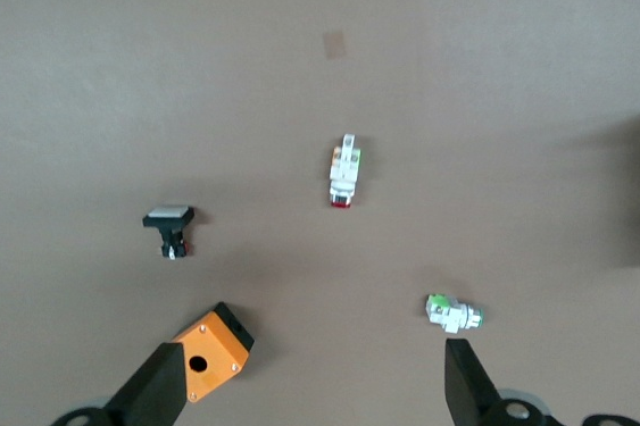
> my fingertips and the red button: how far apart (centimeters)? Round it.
33 centimeters
